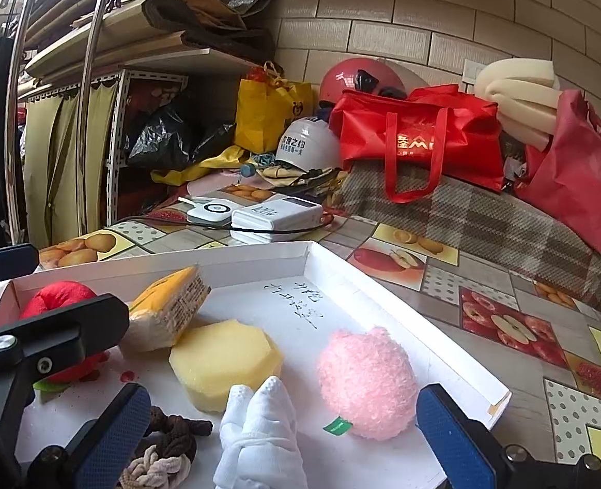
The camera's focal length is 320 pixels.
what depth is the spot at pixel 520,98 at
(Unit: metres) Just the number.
0.565
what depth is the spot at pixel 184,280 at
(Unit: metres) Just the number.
0.214
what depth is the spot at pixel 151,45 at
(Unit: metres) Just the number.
0.670
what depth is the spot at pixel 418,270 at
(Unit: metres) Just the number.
0.430
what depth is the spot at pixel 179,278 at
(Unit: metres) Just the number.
0.215
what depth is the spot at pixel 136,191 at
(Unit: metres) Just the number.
1.054
